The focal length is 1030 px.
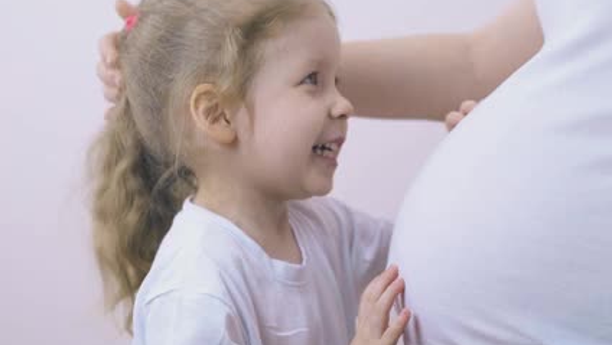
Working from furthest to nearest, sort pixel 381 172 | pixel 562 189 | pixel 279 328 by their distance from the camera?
pixel 381 172
pixel 279 328
pixel 562 189

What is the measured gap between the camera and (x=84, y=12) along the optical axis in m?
1.71

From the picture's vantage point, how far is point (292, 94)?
1.03m

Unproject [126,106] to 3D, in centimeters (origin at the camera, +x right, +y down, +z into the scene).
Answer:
(-19, -7, 112)

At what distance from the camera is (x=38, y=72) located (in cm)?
174

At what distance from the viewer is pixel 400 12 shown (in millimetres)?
1515

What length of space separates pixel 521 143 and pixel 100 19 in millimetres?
1027

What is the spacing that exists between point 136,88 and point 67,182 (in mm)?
708

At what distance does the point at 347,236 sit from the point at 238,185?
19 centimetres

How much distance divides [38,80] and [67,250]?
0.96ft

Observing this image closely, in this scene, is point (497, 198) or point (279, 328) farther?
point (279, 328)

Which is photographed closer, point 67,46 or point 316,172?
point 316,172

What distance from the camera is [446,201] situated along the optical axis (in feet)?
2.89

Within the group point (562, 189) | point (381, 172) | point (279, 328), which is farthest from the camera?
point (381, 172)

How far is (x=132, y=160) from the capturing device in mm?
1132

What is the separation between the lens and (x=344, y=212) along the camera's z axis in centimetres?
123

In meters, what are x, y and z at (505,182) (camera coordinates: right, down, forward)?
(0.16, 0.01, 0.84)

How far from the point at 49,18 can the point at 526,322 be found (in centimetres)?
115

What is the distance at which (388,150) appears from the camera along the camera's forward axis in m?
1.54

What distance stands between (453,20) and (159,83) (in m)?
0.57

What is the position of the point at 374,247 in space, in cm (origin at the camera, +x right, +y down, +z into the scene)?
(8, 9, 121)

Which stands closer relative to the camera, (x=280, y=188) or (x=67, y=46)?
(x=280, y=188)

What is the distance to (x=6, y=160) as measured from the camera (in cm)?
178
